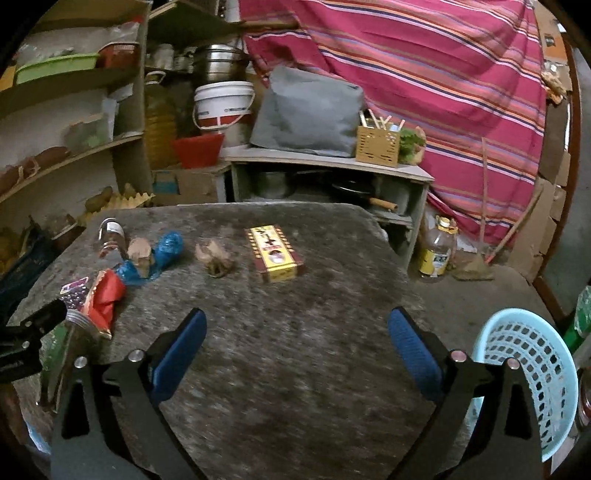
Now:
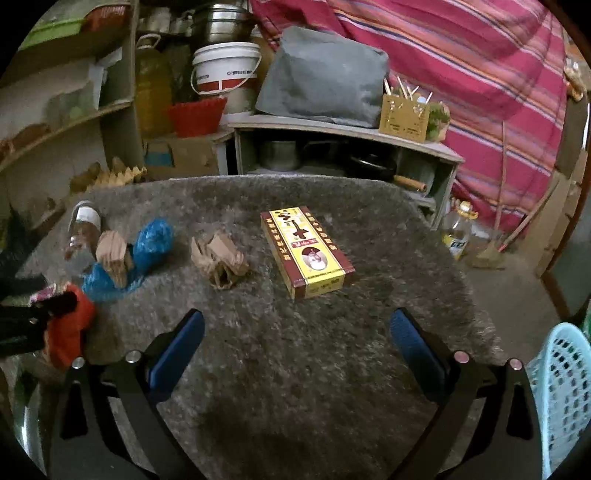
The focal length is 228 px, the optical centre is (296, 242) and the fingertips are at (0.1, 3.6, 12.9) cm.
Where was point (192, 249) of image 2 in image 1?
[197, 250]
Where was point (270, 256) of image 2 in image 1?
[250, 258]
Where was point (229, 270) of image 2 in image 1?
[221, 264]
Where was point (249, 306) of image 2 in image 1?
[232, 286]
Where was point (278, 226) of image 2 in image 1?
[255, 237]
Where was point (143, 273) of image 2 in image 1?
[160, 268]
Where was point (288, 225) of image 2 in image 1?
[262, 236]
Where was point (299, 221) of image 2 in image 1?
[270, 234]
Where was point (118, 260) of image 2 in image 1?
[144, 257]
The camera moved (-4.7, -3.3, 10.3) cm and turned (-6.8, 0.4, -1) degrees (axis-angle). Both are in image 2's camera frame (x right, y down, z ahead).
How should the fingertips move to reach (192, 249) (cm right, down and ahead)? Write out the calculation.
Same point in image 1: (197, 250)
Lens distortion: small
With the camera's turn undone = (197, 250) rotated by (6.8, -0.4, 1) degrees = (195, 221)
Shift in y = 221 - 249 = -28 px
Pixels from centre = 221 - 242 = -21 px
Depth = (focal length * move down - pixels from centre * move ahead) / shift = (228 * (-3.3) - (-21) * 10.3) / (-28) = (-752.4 - (-216.3)) / (-28) = -536.1 / (-28) = 19.1 cm
Right of the camera ≈ -9.3 cm
Down from the camera ≈ 0.6 cm
Offset = (right, down, depth) - fingertips = (-9.3, 0.6, 19.1) - (0.1, 3.6, 12.9) = (-9.4, -3.0, 6.2) cm
Would closing now pinch that exact spot? no
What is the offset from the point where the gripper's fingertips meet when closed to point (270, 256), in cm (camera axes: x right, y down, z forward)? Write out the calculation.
Same point in image 1: (250, 258)
Lens distortion: small
With the camera's turn undone = (250, 258) rotated by (6.8, -0.4, 1) degrees = (248, 230)
Shift in y = 230 - 256 = -26 px
Pixels from centre = 230 - 242 = -12 px
Depth = (focal length * move down - pixels from centre * move ahead) / shift = (228 * (-3.3) - (-12) * 10.3) / (-26) = (-752.4 - (-123.6)) / (-26) = -628.8 / (-26) = 24.2 cm
Right of the camera = (x - centre x) * depth / focal length = (270 - 296) * 24.2 / 228 = -2.8 cm
Down from the camera = (y - centre y) * depth / focal length = (256 - 242) * 24.2 / 228 = 1.5 cm
Offset = (right, down, depth) - fingertips = (-2.8, 1.5, 24.2) - (0.1, 3.6, 12.9) = (-2.9, -2.1, 11.3) cm
Would closing now pinch that exact spot? no
